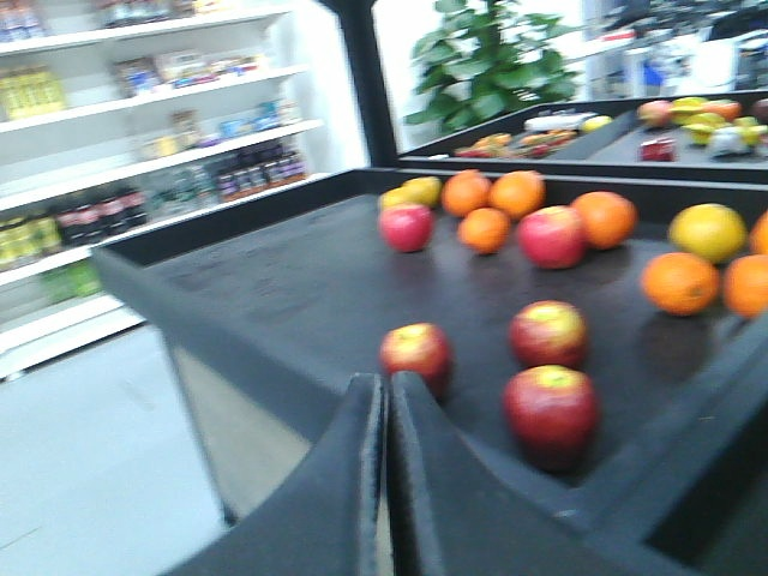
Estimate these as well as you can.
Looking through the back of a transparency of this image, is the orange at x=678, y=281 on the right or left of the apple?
Left.
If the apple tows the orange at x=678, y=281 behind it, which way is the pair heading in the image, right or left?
Left.
